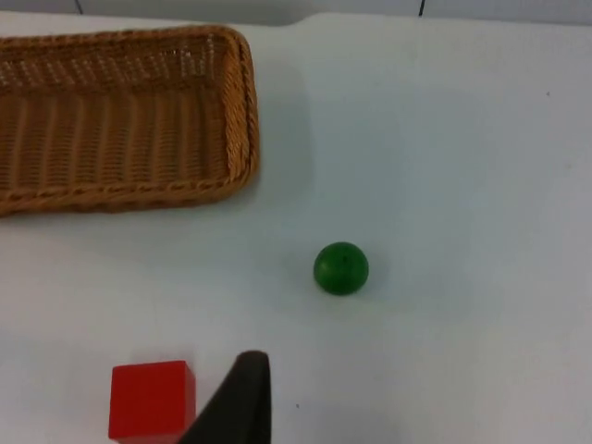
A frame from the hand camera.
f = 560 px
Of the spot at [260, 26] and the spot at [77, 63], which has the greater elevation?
The spot at [77, 63]
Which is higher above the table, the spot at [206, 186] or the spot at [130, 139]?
The spot at [206, 186]
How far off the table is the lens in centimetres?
About 42.9 centimeters
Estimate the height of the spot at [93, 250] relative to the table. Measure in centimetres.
About 0.0 centimeters
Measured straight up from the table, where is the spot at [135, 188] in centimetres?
About 6.0 centimeters
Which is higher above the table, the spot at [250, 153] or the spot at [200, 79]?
The spot at [250, 153]
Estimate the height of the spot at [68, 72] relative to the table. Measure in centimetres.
About 3.7 centimeters
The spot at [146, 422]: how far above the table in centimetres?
About 5.1 centimeters
